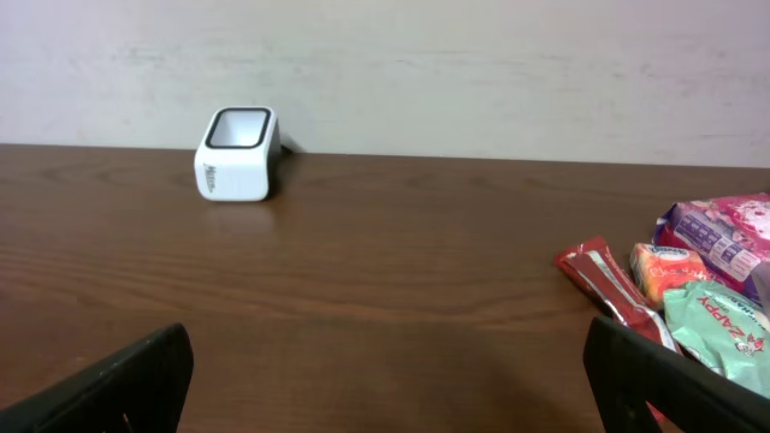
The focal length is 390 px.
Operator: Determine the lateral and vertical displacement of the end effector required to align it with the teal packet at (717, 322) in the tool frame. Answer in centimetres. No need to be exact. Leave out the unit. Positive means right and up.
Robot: 23, -11
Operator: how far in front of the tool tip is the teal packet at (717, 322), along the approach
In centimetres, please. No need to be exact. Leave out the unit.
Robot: 14
